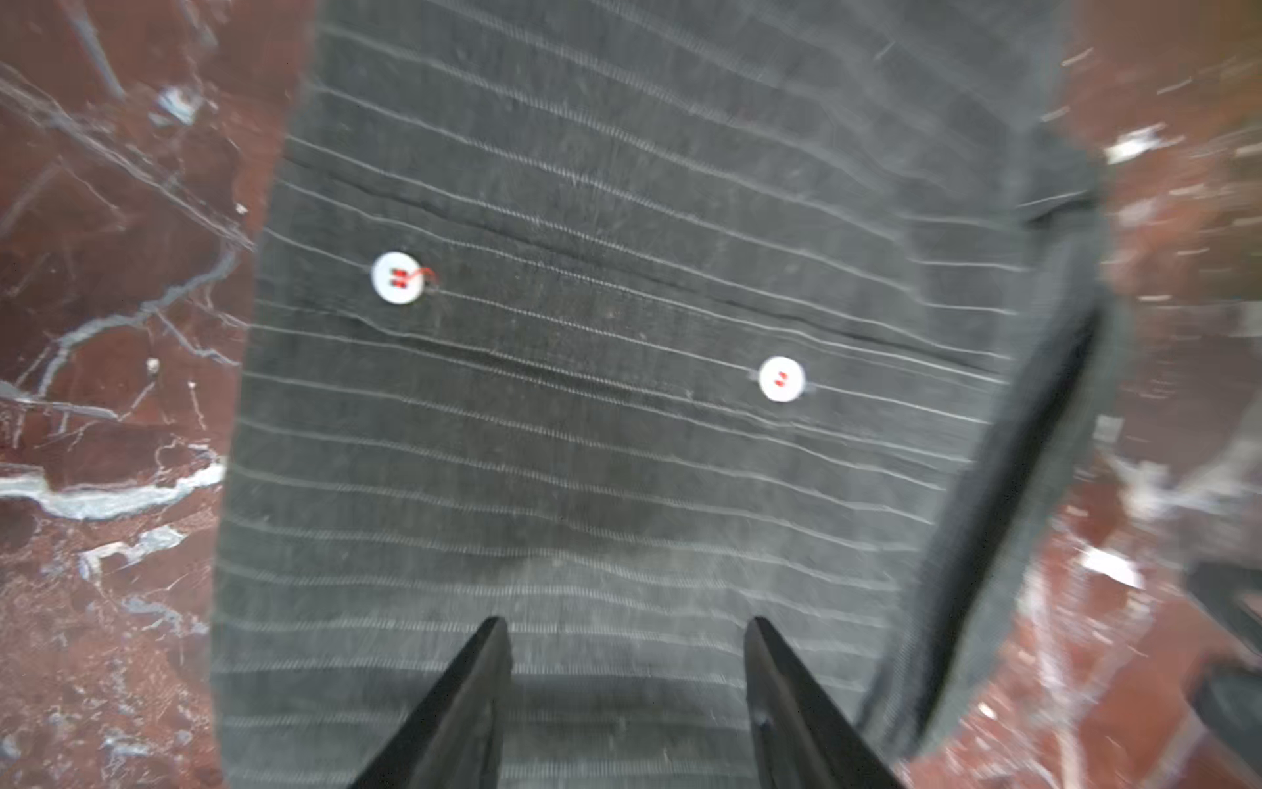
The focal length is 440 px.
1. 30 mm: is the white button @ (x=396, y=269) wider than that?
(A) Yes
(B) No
B
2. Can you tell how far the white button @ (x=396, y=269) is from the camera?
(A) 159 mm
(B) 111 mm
B
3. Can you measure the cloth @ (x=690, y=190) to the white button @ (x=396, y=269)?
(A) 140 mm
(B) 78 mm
B
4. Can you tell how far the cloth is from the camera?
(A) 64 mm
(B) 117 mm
B
